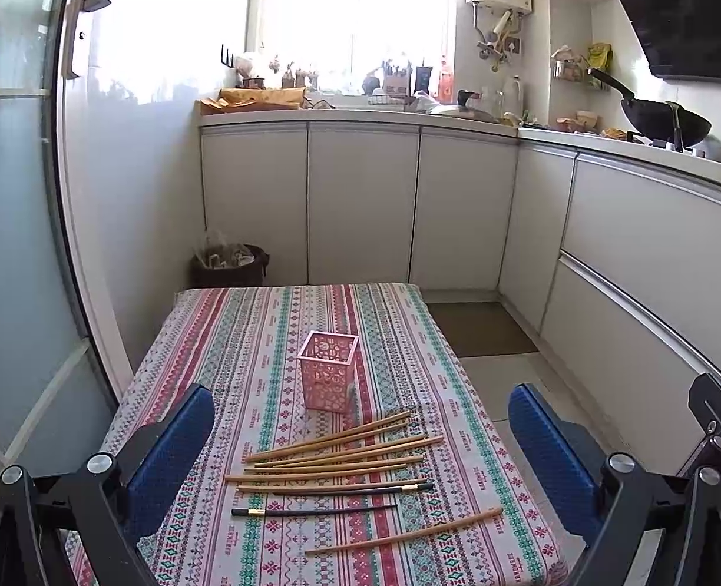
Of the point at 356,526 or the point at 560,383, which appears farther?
the point at 560,383

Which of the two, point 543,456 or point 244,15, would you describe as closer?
point 543,456

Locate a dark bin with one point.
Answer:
(230, 265)

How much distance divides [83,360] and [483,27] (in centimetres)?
207.5

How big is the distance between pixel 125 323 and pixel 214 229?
67.2 cm

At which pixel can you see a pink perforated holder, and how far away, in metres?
[328,378], 0.517 metres

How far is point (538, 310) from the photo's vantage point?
46.83 inches

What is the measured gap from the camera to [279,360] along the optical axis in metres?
0.657

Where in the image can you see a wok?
(664, 118)

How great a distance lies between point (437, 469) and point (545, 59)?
5.917 feet

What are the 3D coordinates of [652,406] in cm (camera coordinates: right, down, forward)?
(68.3, 26.9, 61.6)

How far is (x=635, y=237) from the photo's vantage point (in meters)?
0.695

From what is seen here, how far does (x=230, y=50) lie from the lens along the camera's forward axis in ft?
4.307

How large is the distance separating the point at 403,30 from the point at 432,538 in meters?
2.095

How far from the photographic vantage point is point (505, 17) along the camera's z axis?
4.484 feet

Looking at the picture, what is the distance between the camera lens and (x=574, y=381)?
3.201ft

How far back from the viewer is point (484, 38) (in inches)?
57.63

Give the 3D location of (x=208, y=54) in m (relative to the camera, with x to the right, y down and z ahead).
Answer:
(-0.585, -0.908, 1.079)

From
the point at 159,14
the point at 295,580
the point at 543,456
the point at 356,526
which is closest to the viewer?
the point at 543,456

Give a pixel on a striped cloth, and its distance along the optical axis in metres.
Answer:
(258, 350), 0.678 metres

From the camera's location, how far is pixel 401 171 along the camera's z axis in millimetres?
1278
